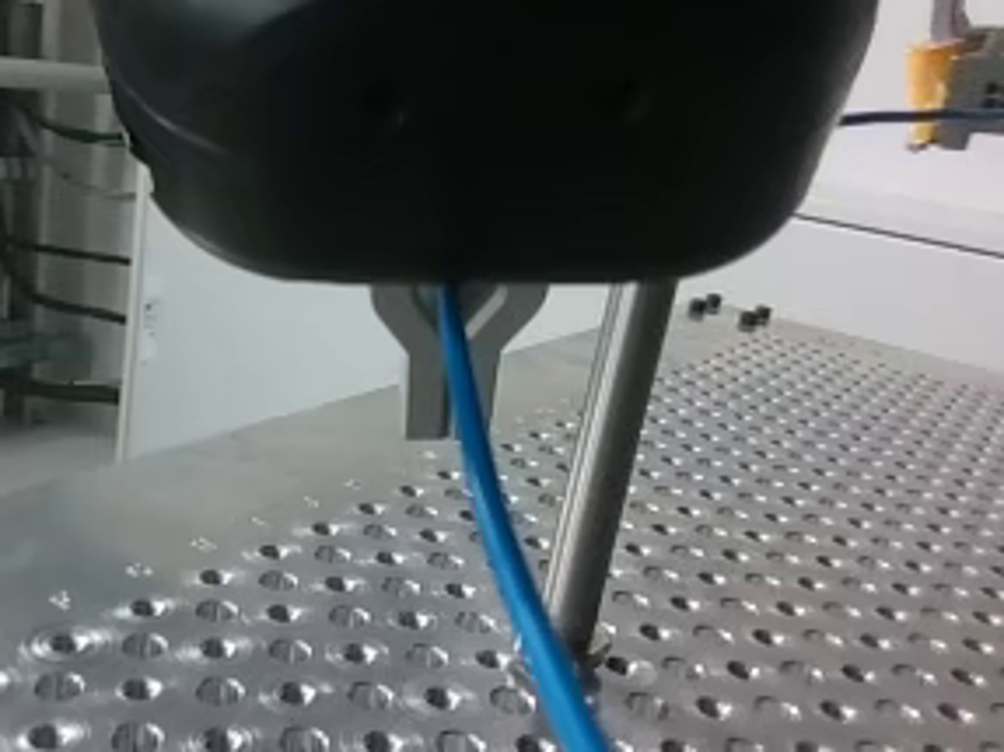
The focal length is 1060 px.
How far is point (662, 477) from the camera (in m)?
0.341
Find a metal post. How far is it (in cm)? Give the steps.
Position in the image: (638, 313)
Edge pixels: (574, 457), (632, 471)
Span in pixels = sqrt((632 - 574)^2 + (471 - 457)^2) = 60 px
Physical span: about 1.1 cm
Distance from the camera = focal length * physical span / span in pixels = 1060 * 1.1 / 60 = 19.4 cm
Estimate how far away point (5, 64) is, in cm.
168.7
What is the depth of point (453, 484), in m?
0.308
